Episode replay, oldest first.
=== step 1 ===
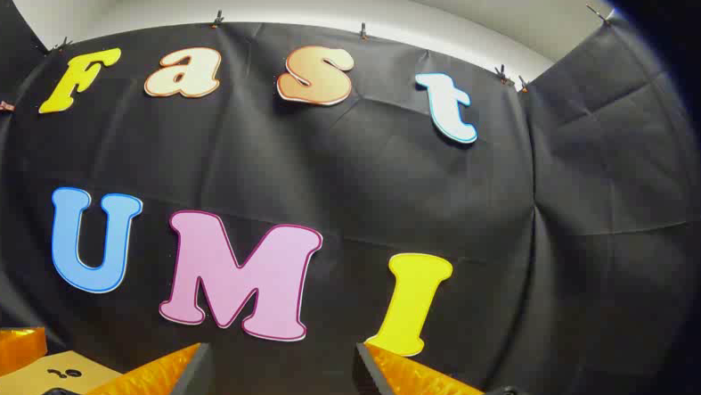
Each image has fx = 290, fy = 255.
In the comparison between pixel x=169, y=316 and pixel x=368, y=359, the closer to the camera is pixel x=368, y=359.
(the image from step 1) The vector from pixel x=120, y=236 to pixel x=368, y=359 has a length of 70.3 centimeters.
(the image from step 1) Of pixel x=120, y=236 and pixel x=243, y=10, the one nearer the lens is pixel x=120, y=236.
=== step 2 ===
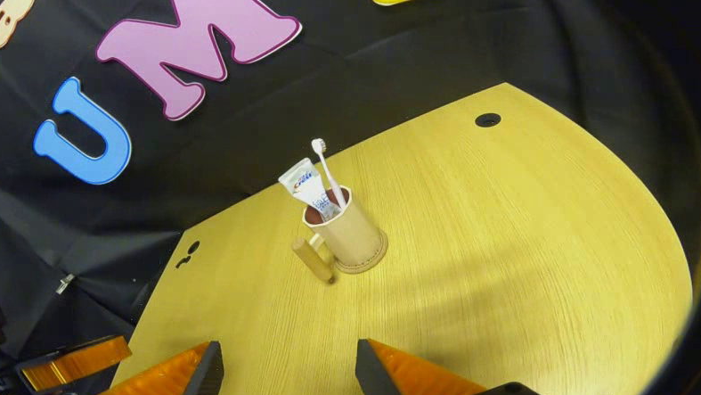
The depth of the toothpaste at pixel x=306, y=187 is 39.7 centimeters.
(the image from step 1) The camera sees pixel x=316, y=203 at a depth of 65.7 centimeters.
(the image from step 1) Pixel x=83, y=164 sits 52.9 centimeters from the camera.
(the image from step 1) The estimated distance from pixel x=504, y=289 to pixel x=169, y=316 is 90.2 centimeters.
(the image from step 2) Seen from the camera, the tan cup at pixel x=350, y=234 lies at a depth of 37.9 centimeters.
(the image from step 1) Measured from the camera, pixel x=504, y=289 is 69.6 centimeters away.
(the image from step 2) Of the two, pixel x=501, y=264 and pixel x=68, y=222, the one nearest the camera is pixel x=501, y=264.
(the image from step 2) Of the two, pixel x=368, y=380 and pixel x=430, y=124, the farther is pixel x=430, y=124.
